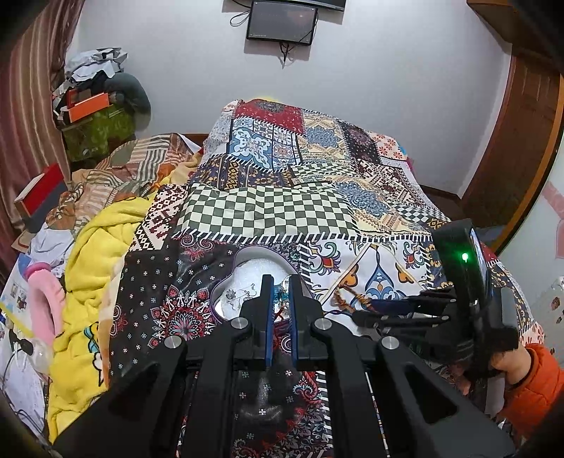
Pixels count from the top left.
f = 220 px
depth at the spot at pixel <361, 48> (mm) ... 991
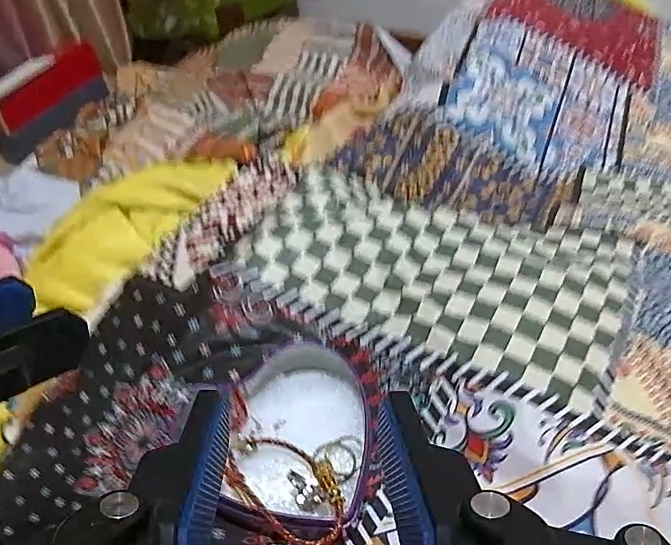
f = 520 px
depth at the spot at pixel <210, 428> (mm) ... 104
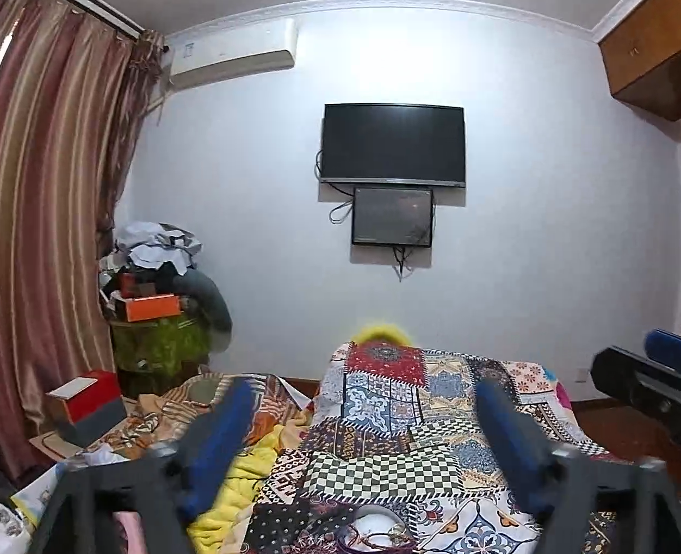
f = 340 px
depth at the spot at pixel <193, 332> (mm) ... 1682
